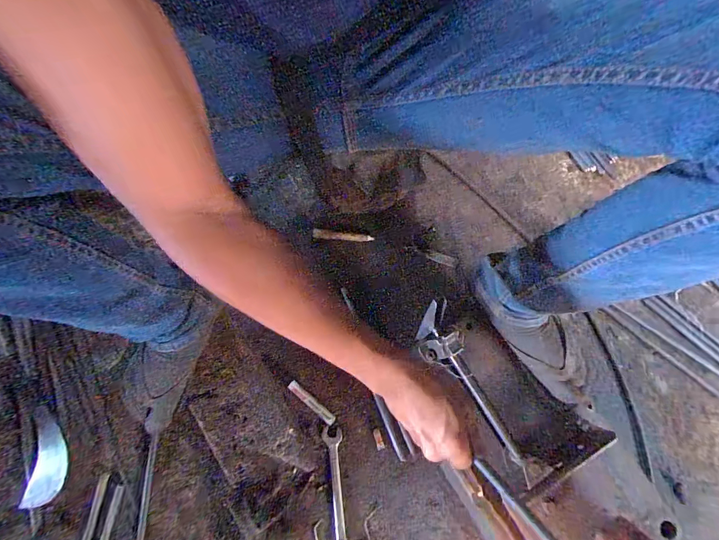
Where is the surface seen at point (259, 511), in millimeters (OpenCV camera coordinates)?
(-152, 368, 533)

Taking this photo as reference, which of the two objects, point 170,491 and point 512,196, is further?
point 512,196

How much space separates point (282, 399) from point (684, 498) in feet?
2.341

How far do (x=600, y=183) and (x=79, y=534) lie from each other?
1185mm

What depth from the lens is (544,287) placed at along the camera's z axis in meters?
0.428

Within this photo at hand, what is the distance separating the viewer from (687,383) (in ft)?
2.200

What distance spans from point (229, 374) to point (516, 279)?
0.463 metres

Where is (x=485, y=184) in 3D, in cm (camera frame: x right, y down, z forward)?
(26.4, -17.8, 73.8)

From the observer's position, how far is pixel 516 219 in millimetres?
727

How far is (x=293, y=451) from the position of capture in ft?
1.883

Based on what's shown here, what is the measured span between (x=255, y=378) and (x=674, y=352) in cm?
78.9

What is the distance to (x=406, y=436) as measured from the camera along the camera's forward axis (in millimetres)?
609

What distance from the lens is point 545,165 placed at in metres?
0.760

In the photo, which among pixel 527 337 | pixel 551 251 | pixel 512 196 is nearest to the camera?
pixel 551 251

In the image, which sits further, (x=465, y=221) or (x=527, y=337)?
(x=465, y=221)

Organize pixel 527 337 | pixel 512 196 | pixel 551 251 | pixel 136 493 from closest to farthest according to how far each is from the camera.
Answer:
pixel 551 251 → pixel 527 337 → pixel 136 493 → pixel 512 196

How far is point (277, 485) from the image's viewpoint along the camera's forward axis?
55.6 cm

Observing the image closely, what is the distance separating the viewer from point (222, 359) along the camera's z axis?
0.572 m

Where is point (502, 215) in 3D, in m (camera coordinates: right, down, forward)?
(0.296, -0.112, 0.729)

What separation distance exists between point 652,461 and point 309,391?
2.007 ft

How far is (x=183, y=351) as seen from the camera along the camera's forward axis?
0.508m

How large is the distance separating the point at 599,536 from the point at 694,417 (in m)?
0.326
